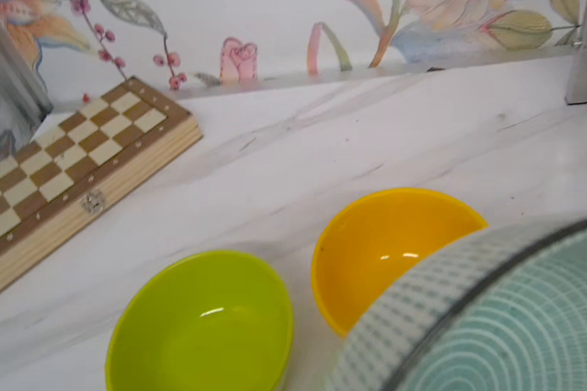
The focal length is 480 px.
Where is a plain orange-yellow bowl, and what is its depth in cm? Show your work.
Location: (384, 246)
Edges: (313, 295), (446, 194)
Apparent size = √((446 - 313)² + (295 - 194)²) = 167 px
Physical size ≈ 10.4 cm
Distance = focal length × physical size / apparent size = 480 × 10.4 / 167 = 29.9 cm
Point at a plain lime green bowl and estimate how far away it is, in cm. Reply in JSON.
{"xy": [199, 350], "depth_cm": 31.8}
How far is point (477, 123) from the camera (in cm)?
42.9
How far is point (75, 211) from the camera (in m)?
0.419
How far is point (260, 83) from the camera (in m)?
0.579
